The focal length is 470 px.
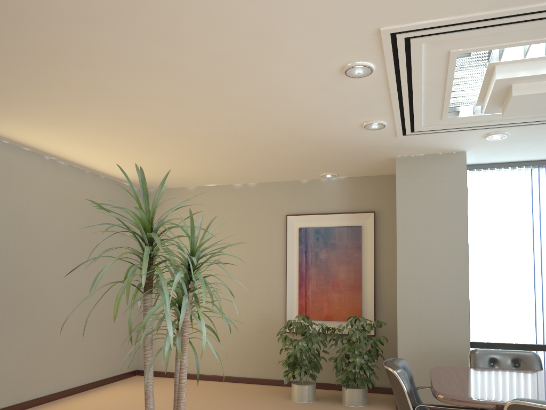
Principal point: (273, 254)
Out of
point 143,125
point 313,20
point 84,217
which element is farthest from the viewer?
point 84,217

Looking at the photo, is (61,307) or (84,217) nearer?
(61,307)

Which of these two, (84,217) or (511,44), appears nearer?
(511,44)

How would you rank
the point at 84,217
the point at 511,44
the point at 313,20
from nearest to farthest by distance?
1. the point at 313,20
2. the point at 511,44
3. the point at 84,217

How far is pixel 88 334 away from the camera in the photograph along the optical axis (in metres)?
6.56

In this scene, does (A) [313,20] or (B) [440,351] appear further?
(B) [440,351]

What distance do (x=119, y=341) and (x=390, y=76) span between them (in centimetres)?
559

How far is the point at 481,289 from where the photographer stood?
6.02 meters

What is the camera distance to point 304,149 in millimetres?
5442

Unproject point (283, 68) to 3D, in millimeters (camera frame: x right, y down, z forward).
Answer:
(76, -1362, 3428)

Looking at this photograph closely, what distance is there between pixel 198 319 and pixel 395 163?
446 cm

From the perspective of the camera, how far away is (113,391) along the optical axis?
6476mm

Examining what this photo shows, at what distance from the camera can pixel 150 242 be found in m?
2.33

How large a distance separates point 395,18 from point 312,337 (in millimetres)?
3890

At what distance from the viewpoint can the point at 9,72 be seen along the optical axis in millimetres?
3544

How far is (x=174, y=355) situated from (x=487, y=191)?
5145mm

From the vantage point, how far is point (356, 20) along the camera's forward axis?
2809 mm

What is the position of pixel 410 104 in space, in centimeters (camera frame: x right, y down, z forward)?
(119, -130, 408)

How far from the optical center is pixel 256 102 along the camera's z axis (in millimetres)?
4066

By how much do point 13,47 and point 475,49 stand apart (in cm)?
310

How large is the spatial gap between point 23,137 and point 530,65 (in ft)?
16.0

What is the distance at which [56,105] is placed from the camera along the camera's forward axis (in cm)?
418

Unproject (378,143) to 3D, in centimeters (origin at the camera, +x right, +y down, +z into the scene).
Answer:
(117, -123, 519)
